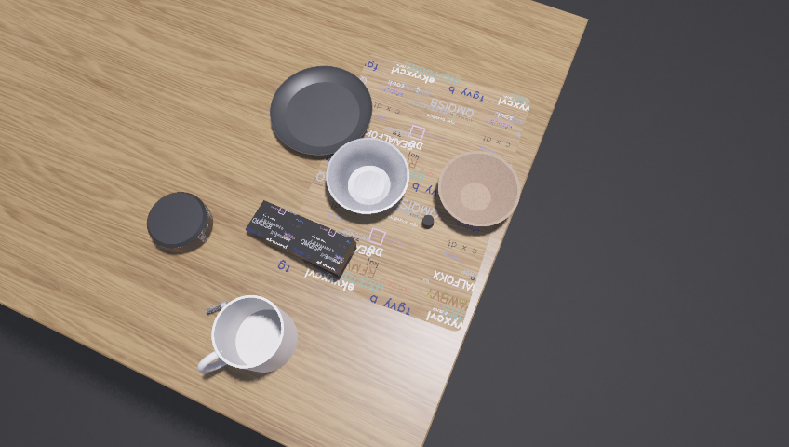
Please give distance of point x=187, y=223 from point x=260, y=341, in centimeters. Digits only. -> 19.6
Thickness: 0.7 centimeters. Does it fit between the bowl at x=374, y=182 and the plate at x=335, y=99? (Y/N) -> Y
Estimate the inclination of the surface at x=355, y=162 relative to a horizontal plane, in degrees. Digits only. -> 41
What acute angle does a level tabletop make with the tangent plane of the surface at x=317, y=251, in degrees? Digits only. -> 11
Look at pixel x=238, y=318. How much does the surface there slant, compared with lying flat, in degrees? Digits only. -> 90
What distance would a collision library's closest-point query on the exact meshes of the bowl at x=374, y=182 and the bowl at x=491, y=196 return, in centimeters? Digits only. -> 4.2
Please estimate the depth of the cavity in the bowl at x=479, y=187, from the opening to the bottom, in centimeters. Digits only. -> 3.4
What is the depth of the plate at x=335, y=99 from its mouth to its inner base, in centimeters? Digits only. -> 1.4
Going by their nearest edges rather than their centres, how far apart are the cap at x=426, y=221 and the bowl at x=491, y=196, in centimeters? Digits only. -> 2.7
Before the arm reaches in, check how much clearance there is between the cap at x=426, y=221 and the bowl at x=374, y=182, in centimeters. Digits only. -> 4.3
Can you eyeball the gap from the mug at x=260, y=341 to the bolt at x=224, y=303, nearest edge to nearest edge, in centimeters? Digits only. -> 2.6
